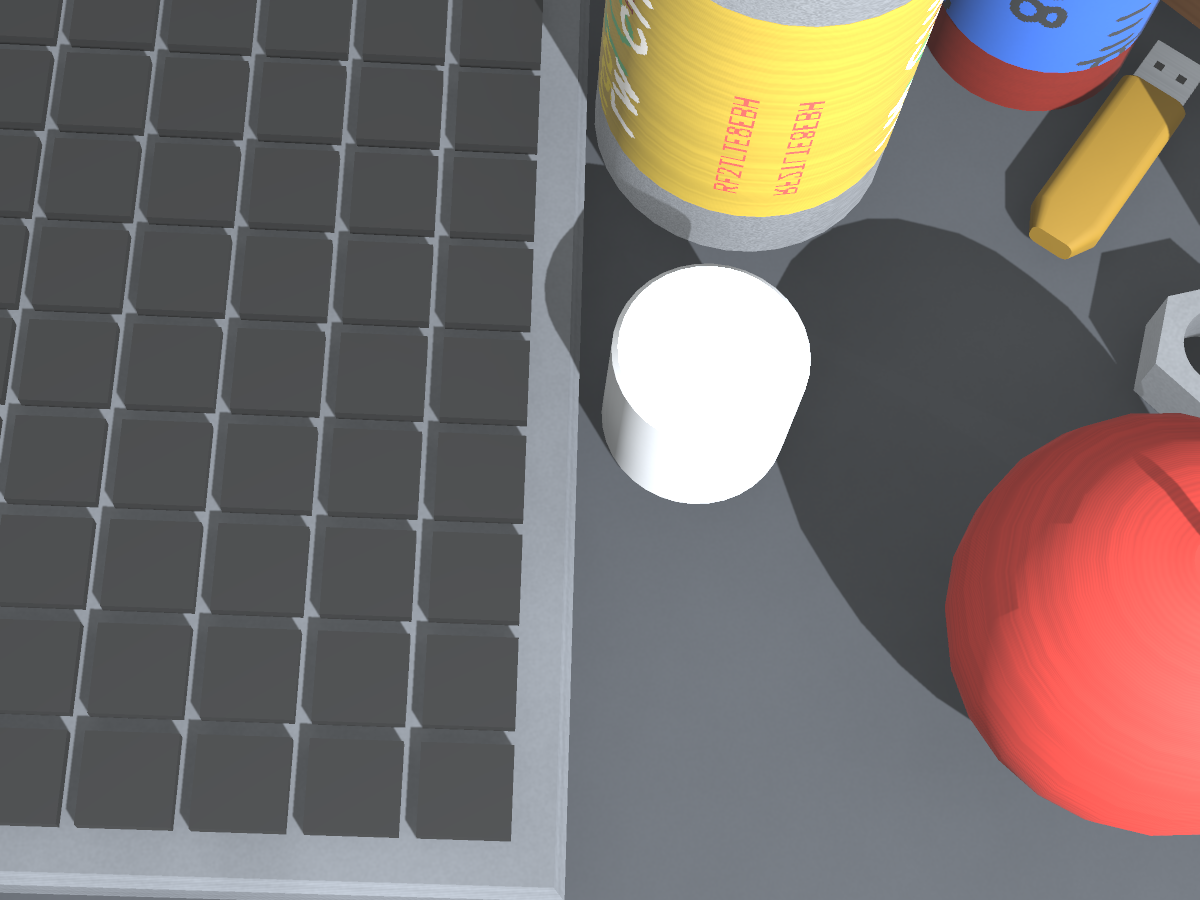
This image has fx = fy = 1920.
Checking: how far is point (245, 179) from my camera right now, in cm? Digits only. Answer: 36.9
The USB stick located at (1113, 153): less than 90 cm from camera? Answer: Yes
Q: distance between the USB stick located at (1113, 153) and point (827, 670), in cm? Digits only. Answer: 12.2
What is the true 3D distance from point (12, 285) to the cylinder located at (703, 382), in cm? Digits only. Answer: 12.9
the camera and point (827, 670) more than 76 cm apart? Answer: No
Tell me the distance from the viewpoint to the cylinder located at (703, 382). In cm, please. Digits only. Answer: 33.9
